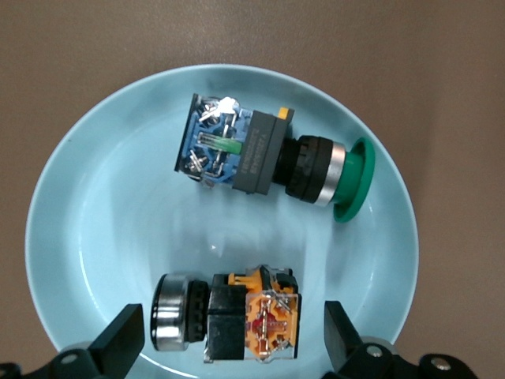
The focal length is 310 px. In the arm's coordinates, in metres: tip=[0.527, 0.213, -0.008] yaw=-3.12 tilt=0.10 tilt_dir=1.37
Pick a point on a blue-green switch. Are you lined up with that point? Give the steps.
Blue-green switch: pixel (268, 154)
Where the gripper would land: (235, 308)
Offset right in the picture ≈ 0.018 m
Offset up in the picture ≈ 0.084 m
Picture right, in the arm's axes = (cos(yaw), sin(yaw)) = (cos(-3.12), sin(-3.12)) = (-1.000, -0.022)
Picture up, in the arm's axes = (-sin(yaw), cos(yaw)) = (0.022, -1.000)
Move = offset right · picture right + offset up · picture up = 0.018 · (-1.000, -0.022) + 0.084 · (0.022, -1.000) = (-0.016, -0.084) m
New position = tip + move = (0.527, 0.213) + (-0.016, -0.084) = (0.511, 0.129) m
Distance to move = √((-0.016)² + (-0.084)²) = 0.086 m
Lined up (within 0.02 m)? 0.086 ≥ 0.02, so no
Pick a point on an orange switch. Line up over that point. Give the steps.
Orange switch: pixel (230, 316)
Where the gripper would land: (235, 308)
Offset right in the picture ≈ -0.001 m
Offset up in the picture ≈ 0.013 m (measured parallel to the ground, though from here the point appears below the landing spot)
Picture right, in the arm's axes = (cos(yaw), sin(yaw)) = (cos(-3.12), sin(-3.12)) = (-1.000, -0.022)
Picture up, in the arm's axes = (-sin(yaw), cos(yaw)) = (0.022, -1.000)
Move = offset right · picture right + offset up · picture up = -0.001 · (-1.000, -0.022) + 0.013 · (0.022, -1.000) = (0.001, -0.013) m
New position = tip + move = (0.527, 0.213) + (0.001, -0.013) = (0.528, 0.200) m
Distance to move = √(0.001² + (-0.013)²) = 0.013 m
Lined up already (within 0.02 m)? 0.013 < 0.02, so yes
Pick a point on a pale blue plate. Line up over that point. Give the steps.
Pale blue plate: pixel (95, 206)
Where the gripper would land: (235, 308)
Offset right in the picture ≈ -0.072 m
Offset up in the picture ≈ 0.058 m
Picture right, in the arm's axes = (cos(yaw), sin(yaw)) = (cos(-3.12), sin(-3.12)) = (-1.000, -0.022)
Picture up, in the arm's axes = (-sin(yaw), cos(yaw)) = (0.022, -1.000)
Move = offset right · picture right + offset up · picture up = -0.072 · (-1.000, -0.022) + 0.058 · (0.022, -1.000) = (0.073, -0.056) m
New position = tip + move = (0.527, 0.213) + (0.073, -0.056) = (0.600, 0.157) m
Distance to move = √(0.073² + (-0.056)²) = 0.092 m
Lined up already (within 0.02 m)? 0.092 ≥ 0.02, so no
